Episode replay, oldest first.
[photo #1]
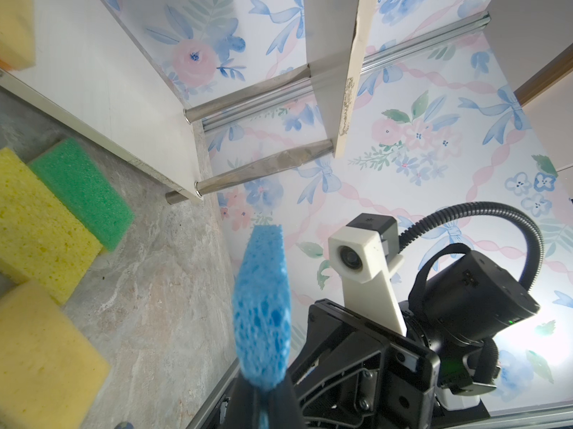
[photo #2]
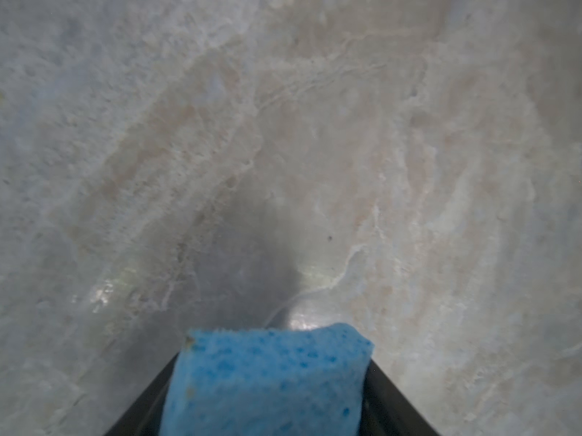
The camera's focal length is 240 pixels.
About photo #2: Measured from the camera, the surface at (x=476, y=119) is 5.5 inches away.
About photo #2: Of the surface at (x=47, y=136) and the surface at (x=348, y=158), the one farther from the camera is the surface at (x=348, y=158).
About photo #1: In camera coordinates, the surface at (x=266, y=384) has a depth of 2.7 inches.
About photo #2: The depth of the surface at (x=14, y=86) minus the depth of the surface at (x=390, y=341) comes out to -2.8 inches.
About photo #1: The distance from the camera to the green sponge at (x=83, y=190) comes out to 9.9 inches.
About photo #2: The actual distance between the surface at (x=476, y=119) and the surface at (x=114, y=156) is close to 6.8 inches.
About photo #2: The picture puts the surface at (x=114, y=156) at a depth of 3.3 inches.
